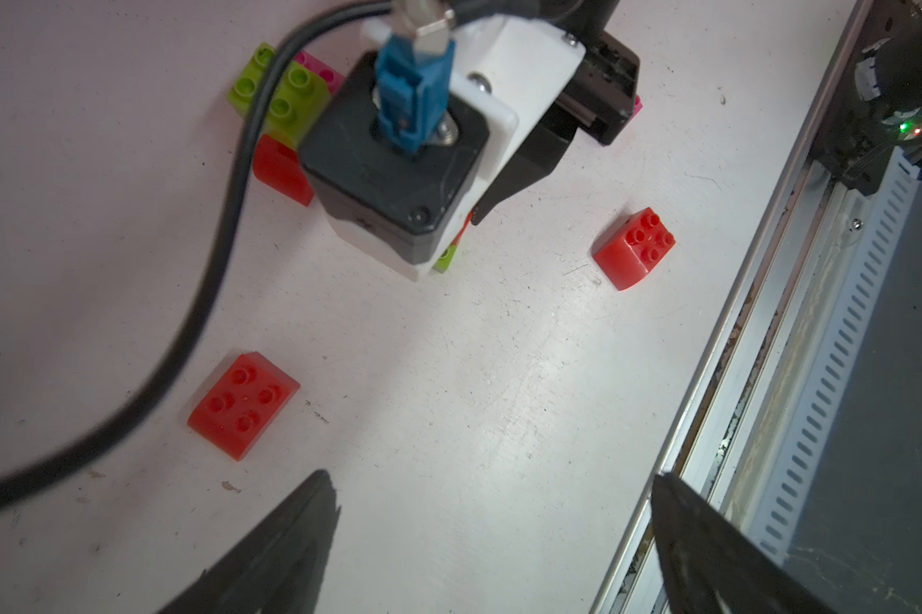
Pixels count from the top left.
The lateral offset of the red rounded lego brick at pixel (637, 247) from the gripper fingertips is 10.2 centimetres to the right.
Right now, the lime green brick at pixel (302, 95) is 17.6 centimetres from the gripper tips.
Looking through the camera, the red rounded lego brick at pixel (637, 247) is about 24.3 centimetres away.
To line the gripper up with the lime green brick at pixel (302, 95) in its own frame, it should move 8.6 centimetres to the left and 9.0 centimetres up.
